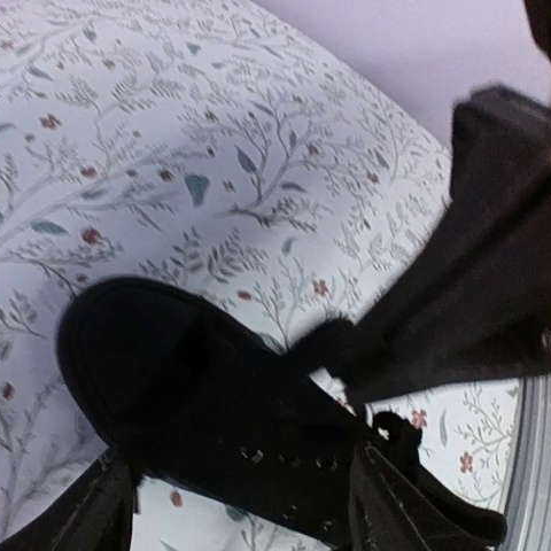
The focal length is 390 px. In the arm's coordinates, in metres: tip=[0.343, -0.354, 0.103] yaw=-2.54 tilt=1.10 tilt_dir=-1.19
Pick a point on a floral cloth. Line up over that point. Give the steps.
Floral cloth: at (68, 144)
Spot straight below the gripper: (176, 481)
Offset right in the picture ≈ -0.095 m
Offset up in the picture ≈ 0.207 m
Picture right, in the arm's axes = (cos(yaw), sin(yaw)) = (cos(-2.54), sin(-2.54)) = (-0.824, -0.566)
Picture up, in the arm's axes = (-sin(yaw), cos(yaw)) = (0.566, -0.824)
Move = offset right × picture right + offset up × picture up = -0.095 × (-0.824, -0.566) + 0.207 × (0.566, -0.824) = (0.195, -0.117) m
New position = tip + move = (0.343, -0.354) + (0.195, -0.117) = (0.538, -0.471) m
Distance to move = √(0.195² + (-0.117)²) = 0.227 m
Lined up before the move (within 0.02 m)? 0.227 ≥ 0.02, so no
